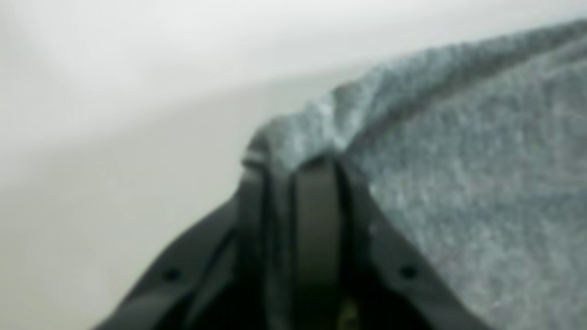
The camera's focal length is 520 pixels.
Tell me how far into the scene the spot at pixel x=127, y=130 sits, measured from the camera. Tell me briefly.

In camera coordinates, the spot at pixel x=127, y=130 has a depth of 187 millimeters.

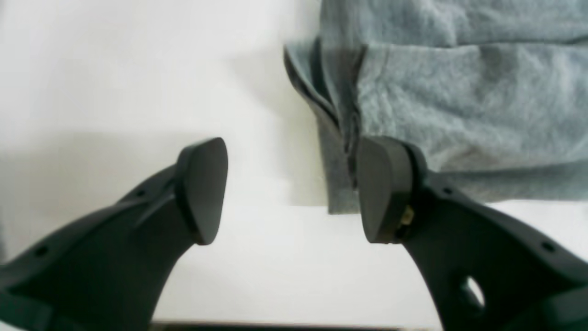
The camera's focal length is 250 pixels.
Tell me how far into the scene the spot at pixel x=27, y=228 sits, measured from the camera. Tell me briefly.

In camera coordinates, the spot at pixel x=27, y=228 has a depth of 238 millimeters.

